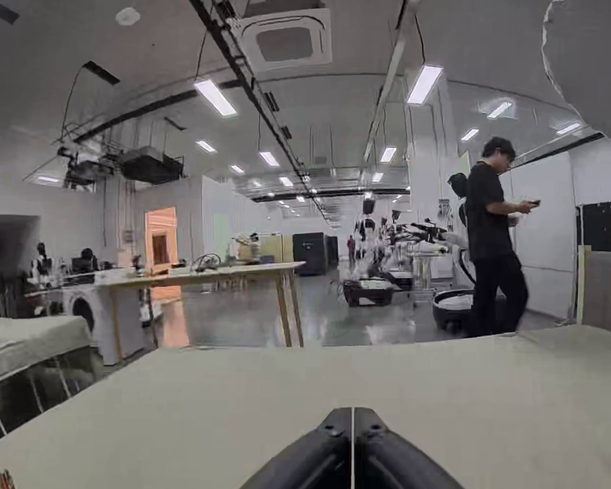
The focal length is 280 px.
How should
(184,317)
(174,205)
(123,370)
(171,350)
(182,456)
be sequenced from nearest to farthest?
1. (182,456)
2. (123,370)
3. (171,350)
4. (184,317)
5. (174,205)

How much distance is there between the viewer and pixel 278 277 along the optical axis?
185.9cm

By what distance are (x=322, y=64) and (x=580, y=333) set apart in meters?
6.63

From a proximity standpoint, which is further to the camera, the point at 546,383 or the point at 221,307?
the point at 221,307

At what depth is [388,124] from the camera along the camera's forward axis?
716.5 cm

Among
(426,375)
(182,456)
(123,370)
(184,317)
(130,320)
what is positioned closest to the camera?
(182,456)

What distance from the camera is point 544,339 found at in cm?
73.7

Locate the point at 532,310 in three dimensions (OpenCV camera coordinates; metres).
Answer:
(2.578, 0.675, 2.357)

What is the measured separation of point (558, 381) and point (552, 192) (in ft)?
8.58

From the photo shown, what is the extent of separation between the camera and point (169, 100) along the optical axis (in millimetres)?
4199

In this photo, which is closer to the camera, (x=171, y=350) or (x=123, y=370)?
(x=123, y=370)

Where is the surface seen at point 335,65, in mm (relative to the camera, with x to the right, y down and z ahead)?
(500, -4111, 5530)

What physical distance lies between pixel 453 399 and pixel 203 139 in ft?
29.25

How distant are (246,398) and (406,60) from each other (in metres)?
6.73

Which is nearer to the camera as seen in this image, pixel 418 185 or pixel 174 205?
pixel 418 185

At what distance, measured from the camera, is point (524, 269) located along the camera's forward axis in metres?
2.54

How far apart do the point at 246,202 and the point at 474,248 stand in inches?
294.22

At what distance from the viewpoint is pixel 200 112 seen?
22.673ft

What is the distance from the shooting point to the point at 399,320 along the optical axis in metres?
2.90

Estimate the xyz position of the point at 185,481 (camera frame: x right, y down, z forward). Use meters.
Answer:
(-0.232, 0.389, 0.330)

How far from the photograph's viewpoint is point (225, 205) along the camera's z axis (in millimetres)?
7992

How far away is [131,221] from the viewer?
697.4cm

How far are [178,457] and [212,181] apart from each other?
25.133 ft
